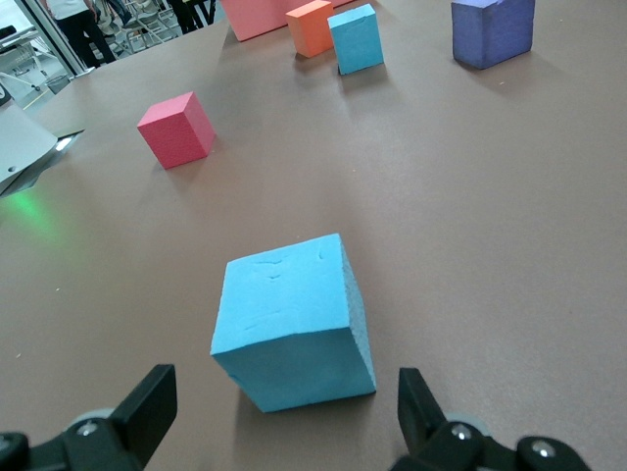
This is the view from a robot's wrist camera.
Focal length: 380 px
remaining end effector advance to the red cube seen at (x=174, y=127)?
0.293 m
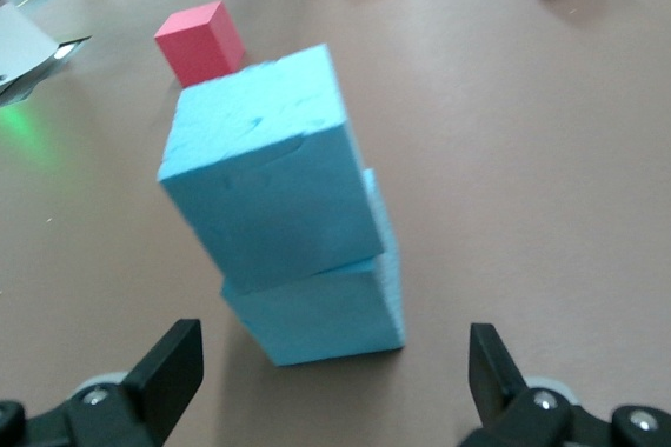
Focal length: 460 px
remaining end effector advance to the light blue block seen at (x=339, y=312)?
0.027 m
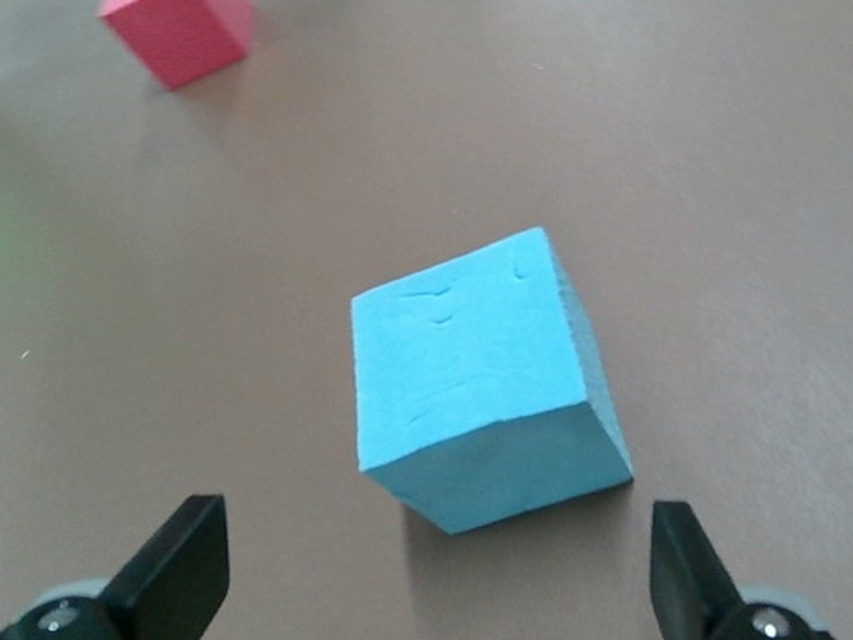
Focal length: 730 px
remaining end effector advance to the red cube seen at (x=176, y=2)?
0.279 m
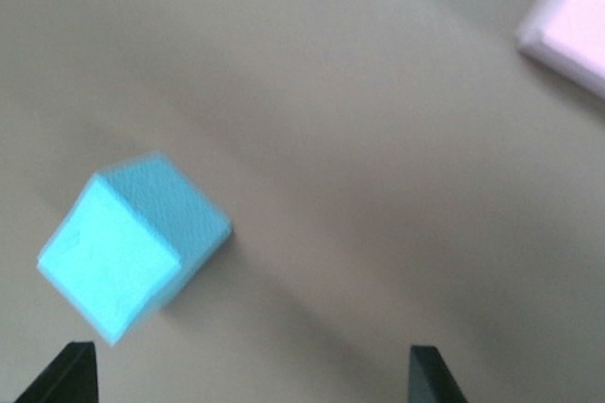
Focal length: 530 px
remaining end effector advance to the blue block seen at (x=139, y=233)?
0.092 m
